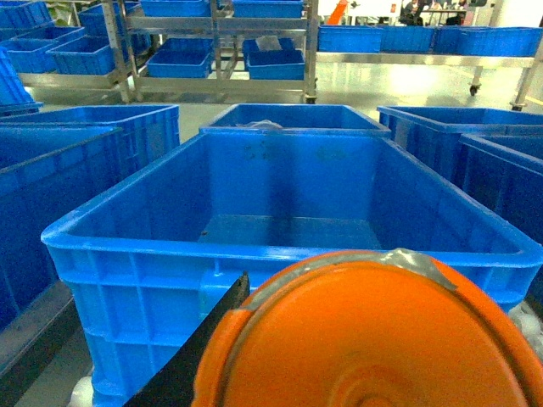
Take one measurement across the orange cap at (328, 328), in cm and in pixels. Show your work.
Physical span ≈ 6.8 cm
Edge pixels: (216, 328), (517, 328)
Span in the image = 517 - 216 = 301 px
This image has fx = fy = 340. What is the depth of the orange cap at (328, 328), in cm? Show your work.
Distance from the camera = focal length × physical span / span in the image = 340 × 6.8 / 301 = 7.7 cm
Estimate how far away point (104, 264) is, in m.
0.213
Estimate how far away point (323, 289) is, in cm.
8.5
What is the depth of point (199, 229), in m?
0.551
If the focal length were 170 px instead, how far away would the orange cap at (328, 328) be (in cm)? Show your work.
Distance from the camera = focal length × physical span / span in the image = 170 × 6.8 / 301 = 3.8 cm
